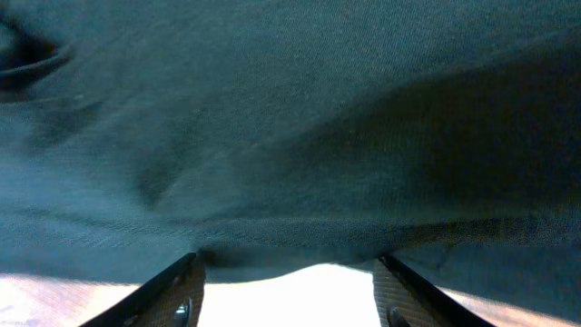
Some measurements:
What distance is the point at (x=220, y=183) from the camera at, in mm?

Approx. 180 millimeters

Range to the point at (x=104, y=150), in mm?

Approx. 210 millimeters

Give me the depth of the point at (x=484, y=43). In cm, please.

Approx. 11.5 centimeters

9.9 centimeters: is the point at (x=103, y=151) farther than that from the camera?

Yep

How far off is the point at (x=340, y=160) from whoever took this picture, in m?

Approx. 0.146 meters

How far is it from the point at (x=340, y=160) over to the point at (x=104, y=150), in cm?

Approx. 17.1 centimeters

